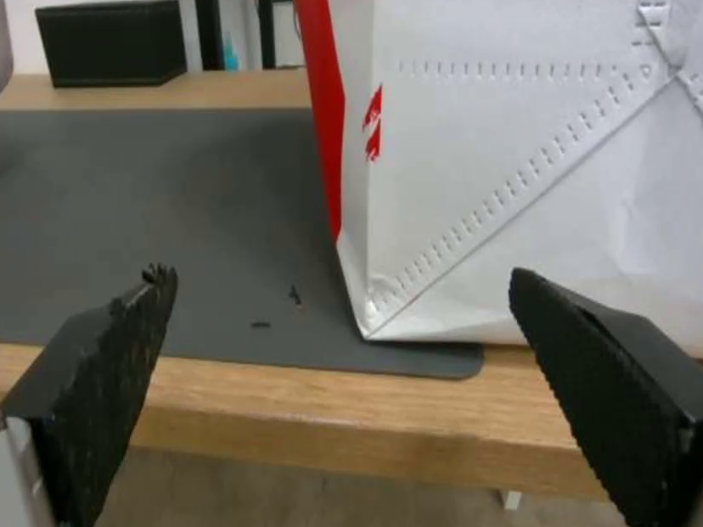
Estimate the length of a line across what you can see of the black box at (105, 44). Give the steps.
Physical size ≈ 22.8 cm
Edge pixels: (44, 48), (182, 41)
Size in pixels = √((182 − 44)² + (48 − 41)²) = 138 px
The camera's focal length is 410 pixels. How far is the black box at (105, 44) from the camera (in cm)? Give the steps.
Distance = focal length × physical size ÷ size in pixels = 410 × 22.8 ÷ 138 = 67.7 cm
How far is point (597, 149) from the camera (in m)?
0.165
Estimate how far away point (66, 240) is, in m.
0.303
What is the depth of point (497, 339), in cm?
20.5
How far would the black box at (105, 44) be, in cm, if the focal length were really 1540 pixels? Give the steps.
Distance = focal length × physical size ÷ size in pixels = 1540 × 22.8 ÷ 138 = 254.4 cm
